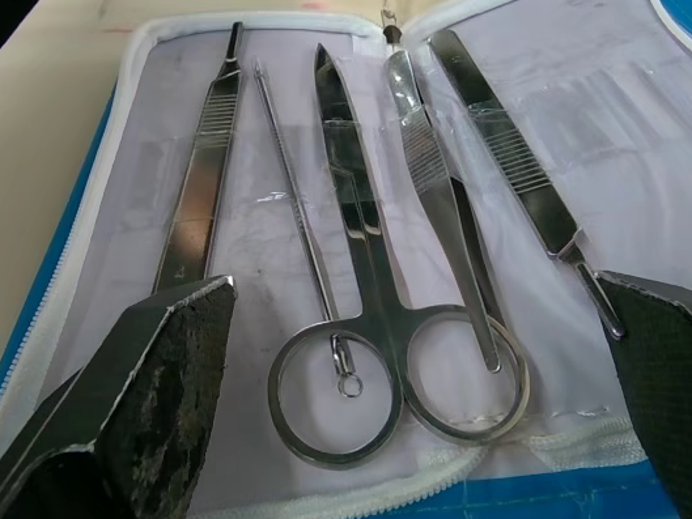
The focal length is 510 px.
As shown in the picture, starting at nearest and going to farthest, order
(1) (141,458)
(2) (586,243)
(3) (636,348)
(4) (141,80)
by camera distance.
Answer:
(1) (141,458), (3) (636,348), (2) (586,243), (4) (141,80)

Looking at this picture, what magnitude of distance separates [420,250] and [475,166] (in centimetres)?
2.8

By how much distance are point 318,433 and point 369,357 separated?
1.7 cm

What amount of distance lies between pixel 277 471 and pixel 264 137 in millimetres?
88

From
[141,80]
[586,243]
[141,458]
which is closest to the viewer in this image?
[141,458]

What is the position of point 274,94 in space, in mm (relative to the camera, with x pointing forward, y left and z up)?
(154, 21, 49)

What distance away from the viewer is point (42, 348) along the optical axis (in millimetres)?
103

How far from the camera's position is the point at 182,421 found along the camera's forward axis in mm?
72

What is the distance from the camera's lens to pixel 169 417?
69 mm

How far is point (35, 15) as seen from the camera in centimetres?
22.6

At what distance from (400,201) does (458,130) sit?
1.13 inches

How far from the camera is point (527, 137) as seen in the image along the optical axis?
12.8cm

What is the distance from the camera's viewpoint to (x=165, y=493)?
0.067 m

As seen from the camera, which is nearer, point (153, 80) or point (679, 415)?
point (679, 415)

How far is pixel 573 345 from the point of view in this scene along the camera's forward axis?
0.093 m

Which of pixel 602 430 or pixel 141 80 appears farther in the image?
pixel 141 80

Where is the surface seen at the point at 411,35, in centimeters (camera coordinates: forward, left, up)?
(16.9, -2.2, 7.4)

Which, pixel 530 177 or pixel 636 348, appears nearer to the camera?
pixel 636 348

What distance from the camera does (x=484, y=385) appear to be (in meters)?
0.092

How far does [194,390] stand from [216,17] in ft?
0.485

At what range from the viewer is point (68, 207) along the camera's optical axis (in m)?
0.136

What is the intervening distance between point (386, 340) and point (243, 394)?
28 mm

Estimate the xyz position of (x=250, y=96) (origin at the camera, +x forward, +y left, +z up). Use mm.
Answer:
(154, 28, 48)
